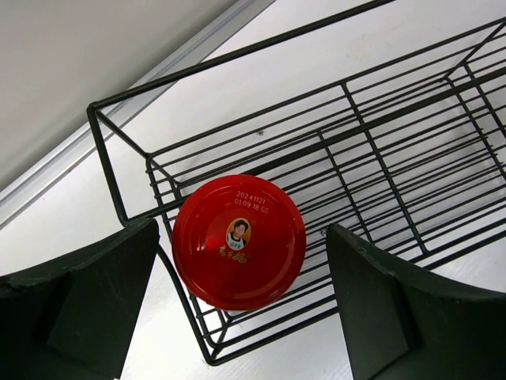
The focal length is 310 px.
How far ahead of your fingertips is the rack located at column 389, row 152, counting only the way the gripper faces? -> 24.6 cm
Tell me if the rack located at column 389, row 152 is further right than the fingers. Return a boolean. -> True
